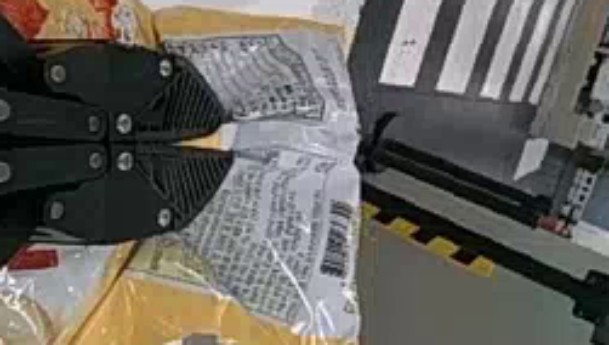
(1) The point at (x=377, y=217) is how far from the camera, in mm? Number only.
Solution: 2248
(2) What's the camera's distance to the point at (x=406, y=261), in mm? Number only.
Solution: 2182
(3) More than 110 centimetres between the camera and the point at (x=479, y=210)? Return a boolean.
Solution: True
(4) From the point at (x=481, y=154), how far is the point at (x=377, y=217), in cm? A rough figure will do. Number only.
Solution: 256
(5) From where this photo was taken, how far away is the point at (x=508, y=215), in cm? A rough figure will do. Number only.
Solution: 194
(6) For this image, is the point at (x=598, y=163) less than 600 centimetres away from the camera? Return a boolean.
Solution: False
